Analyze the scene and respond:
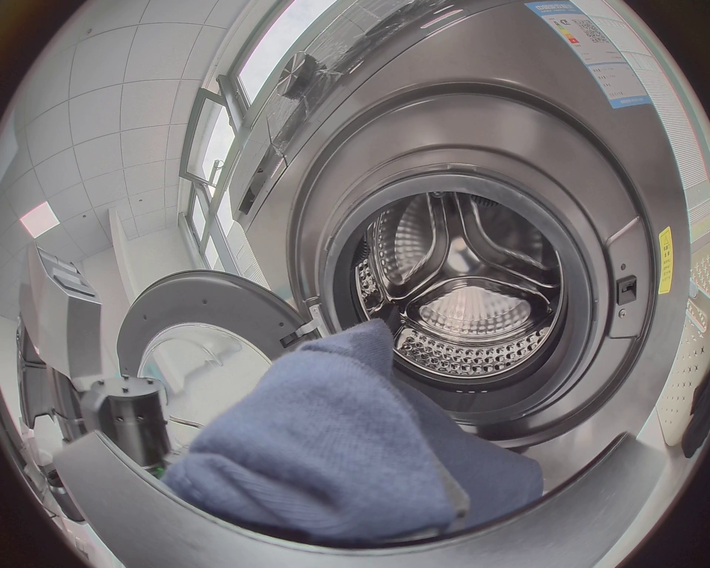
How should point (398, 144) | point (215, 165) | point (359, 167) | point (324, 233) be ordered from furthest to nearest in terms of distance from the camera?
point (215, 165) > point (324, 233) > point (359, 167) > point (398, 144)

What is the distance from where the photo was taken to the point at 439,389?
0.909 feet

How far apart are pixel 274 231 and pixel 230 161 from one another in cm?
203.5

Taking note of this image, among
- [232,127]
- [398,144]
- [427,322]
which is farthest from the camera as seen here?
[232,127]

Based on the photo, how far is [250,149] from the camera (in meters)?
0.242

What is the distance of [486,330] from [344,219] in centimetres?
42.3

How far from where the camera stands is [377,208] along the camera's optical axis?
17.7 centimetres

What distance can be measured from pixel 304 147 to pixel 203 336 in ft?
0.971

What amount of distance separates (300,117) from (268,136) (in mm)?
66

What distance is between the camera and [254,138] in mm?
230

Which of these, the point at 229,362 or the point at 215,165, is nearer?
the point at 229,362

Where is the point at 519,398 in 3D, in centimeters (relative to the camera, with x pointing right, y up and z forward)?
(19.4, -13.7, 16.3)

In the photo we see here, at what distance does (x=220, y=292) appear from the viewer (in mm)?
254

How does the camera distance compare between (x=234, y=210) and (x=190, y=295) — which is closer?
(x=190, y=295)

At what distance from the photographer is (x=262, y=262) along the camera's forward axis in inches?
13.56

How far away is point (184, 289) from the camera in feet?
0.780

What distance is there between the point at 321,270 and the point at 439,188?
0.174 meters

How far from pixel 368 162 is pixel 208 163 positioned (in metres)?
3.010

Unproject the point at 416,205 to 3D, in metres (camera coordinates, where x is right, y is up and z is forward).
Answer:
(0.147, 0.191, 0.436)

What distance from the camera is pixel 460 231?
1.232 ft

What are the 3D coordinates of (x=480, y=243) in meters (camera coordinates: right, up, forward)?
(0.266, 0.084, 0.360)

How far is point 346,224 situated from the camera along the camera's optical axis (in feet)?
0.668
